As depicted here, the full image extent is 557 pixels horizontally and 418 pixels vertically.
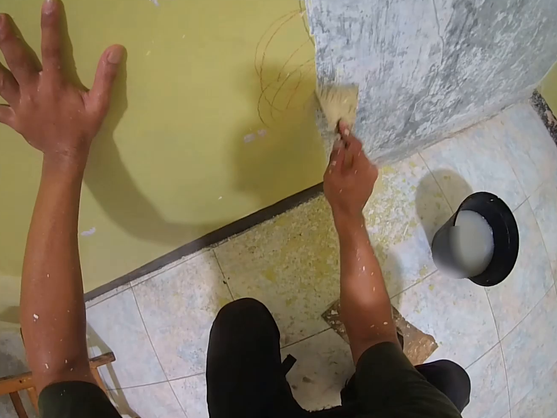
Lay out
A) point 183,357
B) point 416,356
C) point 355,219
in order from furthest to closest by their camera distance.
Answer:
1. point 183,357
2. point 416,356
3. point 355,219

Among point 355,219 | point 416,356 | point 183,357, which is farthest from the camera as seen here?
point 183,357

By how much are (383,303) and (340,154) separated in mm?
246

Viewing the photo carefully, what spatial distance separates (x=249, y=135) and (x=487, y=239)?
67.8cm

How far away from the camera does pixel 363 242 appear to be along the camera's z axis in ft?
1.29

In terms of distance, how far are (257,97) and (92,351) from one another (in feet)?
4.06

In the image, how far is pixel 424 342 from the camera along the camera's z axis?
647 millimetres

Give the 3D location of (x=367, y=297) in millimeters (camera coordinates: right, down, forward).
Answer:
(141, 139, 378)

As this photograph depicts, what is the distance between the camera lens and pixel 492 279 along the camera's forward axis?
19.84 inches

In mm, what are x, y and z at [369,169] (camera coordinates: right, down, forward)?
(134, -58, 366)

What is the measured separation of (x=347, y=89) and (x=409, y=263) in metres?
0.58

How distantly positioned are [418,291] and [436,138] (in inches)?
20.04

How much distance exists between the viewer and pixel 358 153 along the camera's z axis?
0.36m

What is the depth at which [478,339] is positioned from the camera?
23.72 inches

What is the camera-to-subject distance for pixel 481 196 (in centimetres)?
54.3

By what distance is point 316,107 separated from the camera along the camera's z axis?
395mm

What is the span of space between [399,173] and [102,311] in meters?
1.26

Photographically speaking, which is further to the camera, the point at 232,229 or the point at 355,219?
the point at 232,229

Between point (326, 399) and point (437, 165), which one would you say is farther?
point (437, 165)

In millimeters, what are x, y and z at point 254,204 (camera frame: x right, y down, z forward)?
(-66, -11, 725)

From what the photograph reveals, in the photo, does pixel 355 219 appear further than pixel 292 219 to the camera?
No

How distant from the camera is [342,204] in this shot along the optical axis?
1.254 feet

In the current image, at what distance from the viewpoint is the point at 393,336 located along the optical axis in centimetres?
36.2
